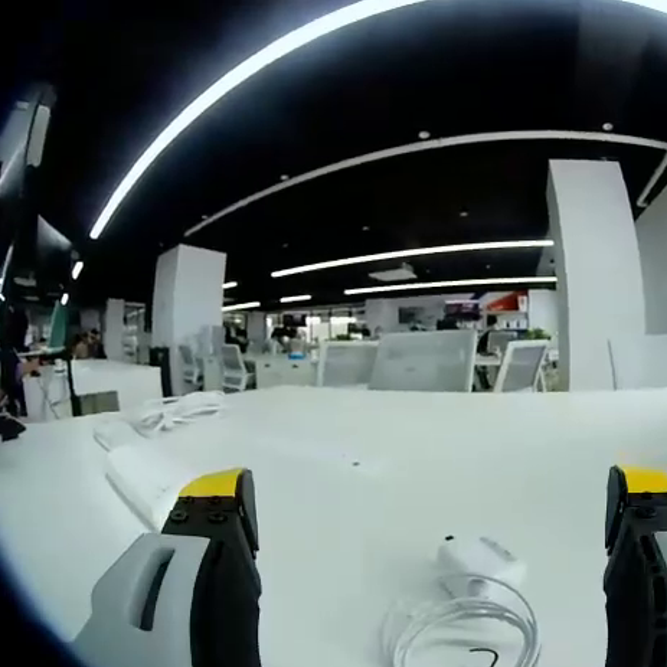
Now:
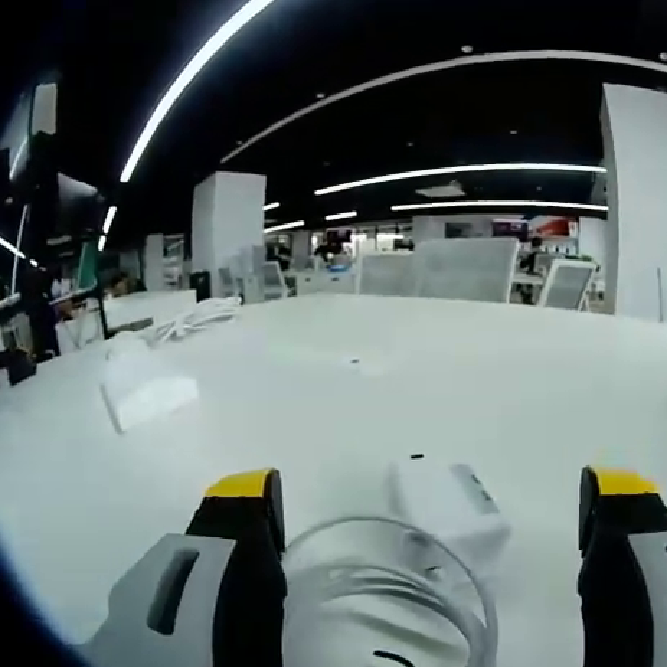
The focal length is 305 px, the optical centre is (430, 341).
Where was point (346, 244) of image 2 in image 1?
[301, 328]
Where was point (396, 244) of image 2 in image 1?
[350, 328]
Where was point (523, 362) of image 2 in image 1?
[498, 451]
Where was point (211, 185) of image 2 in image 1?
[173, 257]
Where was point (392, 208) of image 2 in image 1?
[345, 291]
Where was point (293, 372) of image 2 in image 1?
[301, 474]
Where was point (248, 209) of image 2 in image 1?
[208, 286]
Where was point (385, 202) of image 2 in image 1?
[338, 286]
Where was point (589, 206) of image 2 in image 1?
[538, 279]
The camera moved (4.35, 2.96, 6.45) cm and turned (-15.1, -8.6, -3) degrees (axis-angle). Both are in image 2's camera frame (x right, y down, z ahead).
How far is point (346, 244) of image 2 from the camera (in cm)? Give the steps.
Same point in image 1: (301, 328)
Lens distortion: too large to triangulate
Depth by eye ~ 468.2 cm
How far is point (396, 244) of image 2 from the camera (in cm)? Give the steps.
Same point in image 1: (350, 328)
Lens distortion: small
Without the rotation = (350, 328) rotated by (15.1, 8.6, 3) degrees = (398, 243)
Disparity in x = 398 - 396 = 2 px, too small to triangulate
Depth by eye ~ 449.7 cm
